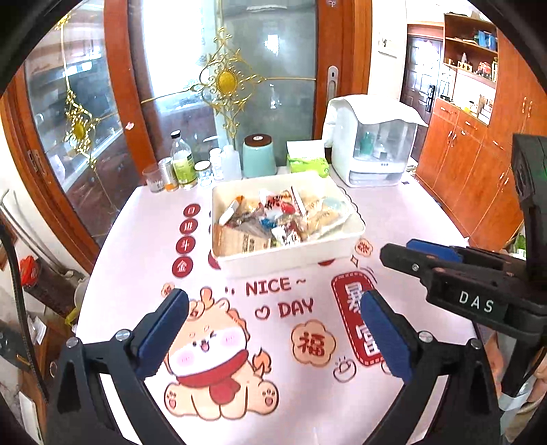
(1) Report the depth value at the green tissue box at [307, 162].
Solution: Estimated at 0.632 m.
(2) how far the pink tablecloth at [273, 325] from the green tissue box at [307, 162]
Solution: It comes to 0.486 m.
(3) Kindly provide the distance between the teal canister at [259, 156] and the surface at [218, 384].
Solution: About 0.590 m apart.
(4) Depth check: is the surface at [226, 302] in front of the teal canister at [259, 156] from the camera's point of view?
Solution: Yes.
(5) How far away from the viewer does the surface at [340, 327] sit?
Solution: Depth: 0.348 m.
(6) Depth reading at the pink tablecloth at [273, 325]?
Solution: Maybe 0.359 m.
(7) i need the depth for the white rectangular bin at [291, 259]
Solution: I'd say 0.414 m.
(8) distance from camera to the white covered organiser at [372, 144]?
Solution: Its depth is about 0.548 m.
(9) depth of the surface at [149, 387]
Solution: It's 0.257 m away.
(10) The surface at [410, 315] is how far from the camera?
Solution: 0.344 m, roughly.
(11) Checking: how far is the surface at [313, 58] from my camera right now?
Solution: The surface at [313, 58] sits about 0.494 m away.
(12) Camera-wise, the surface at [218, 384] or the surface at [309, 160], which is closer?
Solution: The closer one is the surface at [218, 384].
